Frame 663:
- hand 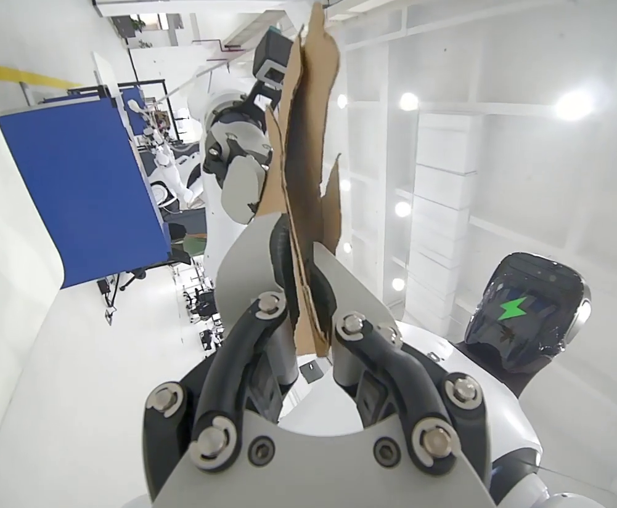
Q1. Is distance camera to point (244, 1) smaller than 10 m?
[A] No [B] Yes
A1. B

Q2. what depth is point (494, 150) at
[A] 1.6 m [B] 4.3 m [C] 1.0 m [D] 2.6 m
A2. B

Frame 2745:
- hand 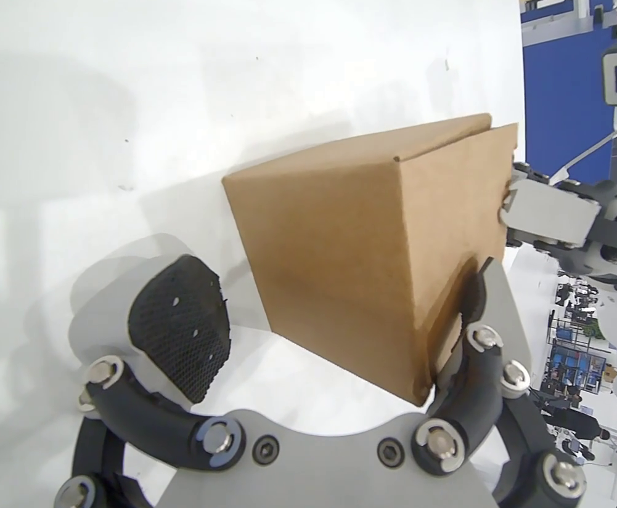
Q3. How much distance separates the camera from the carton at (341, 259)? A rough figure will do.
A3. 0.1 m

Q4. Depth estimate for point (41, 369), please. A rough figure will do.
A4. 0.1 m

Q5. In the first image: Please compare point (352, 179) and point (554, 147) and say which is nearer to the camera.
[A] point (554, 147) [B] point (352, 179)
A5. A

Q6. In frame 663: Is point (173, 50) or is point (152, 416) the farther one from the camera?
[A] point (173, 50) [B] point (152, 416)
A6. A

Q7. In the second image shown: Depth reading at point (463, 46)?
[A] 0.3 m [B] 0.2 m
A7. A

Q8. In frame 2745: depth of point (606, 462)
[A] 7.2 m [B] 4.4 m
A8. B

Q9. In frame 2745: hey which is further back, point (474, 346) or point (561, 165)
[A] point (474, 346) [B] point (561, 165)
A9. B

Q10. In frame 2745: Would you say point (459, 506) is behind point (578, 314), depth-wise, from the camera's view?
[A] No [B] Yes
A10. A

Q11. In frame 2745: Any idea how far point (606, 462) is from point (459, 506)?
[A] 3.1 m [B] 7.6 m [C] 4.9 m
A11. B

